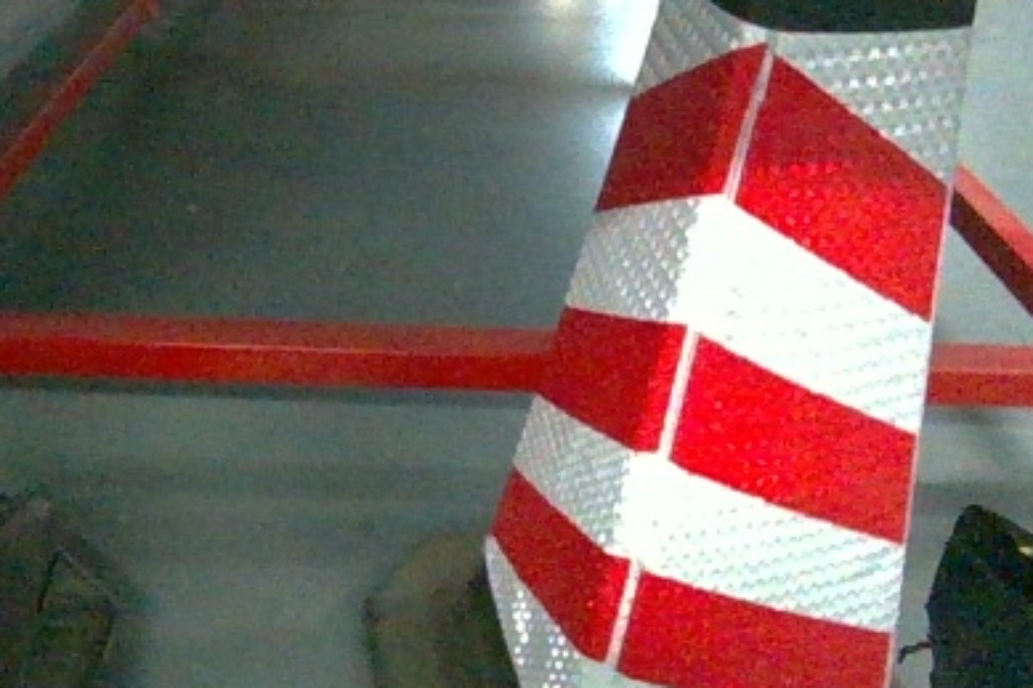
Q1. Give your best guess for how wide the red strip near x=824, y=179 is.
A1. 5.5 cm.

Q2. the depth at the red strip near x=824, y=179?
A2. 46.0 cm.

